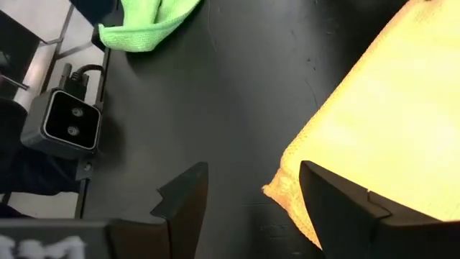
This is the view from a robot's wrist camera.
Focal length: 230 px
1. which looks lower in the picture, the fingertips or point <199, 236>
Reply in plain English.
Point <199, 236> is lower in the picture.
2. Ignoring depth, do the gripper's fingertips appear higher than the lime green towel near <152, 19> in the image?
No.
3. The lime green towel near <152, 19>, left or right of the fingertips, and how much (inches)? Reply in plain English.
From here, 3.6in to the left.
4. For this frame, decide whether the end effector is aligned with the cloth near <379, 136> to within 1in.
No
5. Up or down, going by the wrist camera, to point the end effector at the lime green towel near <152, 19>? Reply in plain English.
That's a move up.
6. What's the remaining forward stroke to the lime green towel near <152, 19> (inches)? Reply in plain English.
Looks like 6.5in.
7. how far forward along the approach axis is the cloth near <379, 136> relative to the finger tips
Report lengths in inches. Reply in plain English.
Looks like 1.0in.
